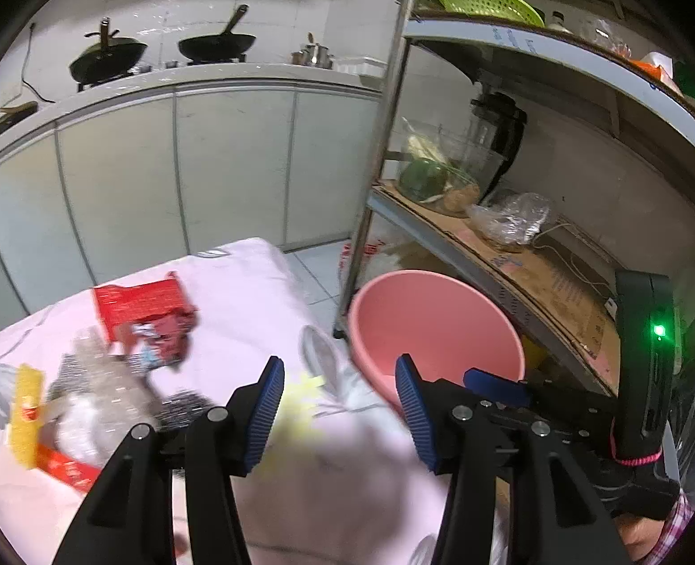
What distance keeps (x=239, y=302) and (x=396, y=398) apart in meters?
0.19

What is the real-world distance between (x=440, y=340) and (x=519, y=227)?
0.24 m

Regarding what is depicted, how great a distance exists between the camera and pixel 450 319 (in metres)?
0.40

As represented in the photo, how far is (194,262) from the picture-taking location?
1.035 feet

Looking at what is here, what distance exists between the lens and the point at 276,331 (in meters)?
0.27

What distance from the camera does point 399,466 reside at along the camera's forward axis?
7.10 inches

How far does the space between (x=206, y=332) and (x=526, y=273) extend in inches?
18.25

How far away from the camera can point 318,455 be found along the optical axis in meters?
0.18

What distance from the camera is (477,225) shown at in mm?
454

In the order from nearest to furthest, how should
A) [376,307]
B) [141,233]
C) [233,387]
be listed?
[233,387] < [376,307] < [141,233]

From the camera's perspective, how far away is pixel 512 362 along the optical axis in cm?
28.9

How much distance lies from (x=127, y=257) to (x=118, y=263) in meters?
0.04

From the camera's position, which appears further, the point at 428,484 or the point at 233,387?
the point at 233,387

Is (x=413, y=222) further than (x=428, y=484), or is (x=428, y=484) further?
(x=413, y=222)

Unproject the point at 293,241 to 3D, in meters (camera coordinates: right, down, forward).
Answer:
(-0.233, -0.177, 1.157)

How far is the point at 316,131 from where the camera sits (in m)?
0.89

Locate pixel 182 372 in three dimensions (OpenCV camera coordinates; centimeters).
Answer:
(-15.5, 8.3, 21.6)

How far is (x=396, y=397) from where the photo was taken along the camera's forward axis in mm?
228

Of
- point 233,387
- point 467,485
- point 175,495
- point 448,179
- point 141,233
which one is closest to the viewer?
point 467,485

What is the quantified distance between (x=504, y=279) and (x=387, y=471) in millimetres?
326

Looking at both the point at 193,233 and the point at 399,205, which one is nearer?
the point at 399,205

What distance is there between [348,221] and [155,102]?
0.96m

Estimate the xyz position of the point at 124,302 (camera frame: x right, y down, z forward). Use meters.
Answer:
(-0.207, 0.016, 0.193)
